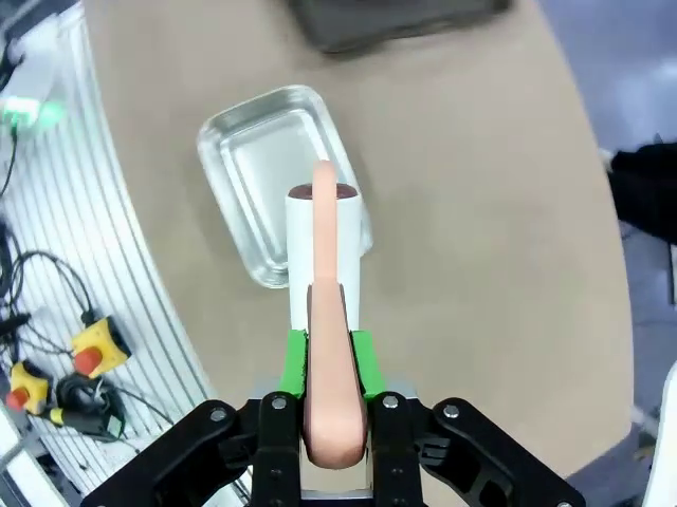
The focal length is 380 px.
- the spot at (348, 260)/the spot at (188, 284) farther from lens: spot at (188, 284)
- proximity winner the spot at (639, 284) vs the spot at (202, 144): spot at (202, 144)
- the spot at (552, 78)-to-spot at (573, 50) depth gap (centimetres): 79.5
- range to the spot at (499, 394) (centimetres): 46.8
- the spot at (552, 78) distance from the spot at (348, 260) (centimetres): 42.3
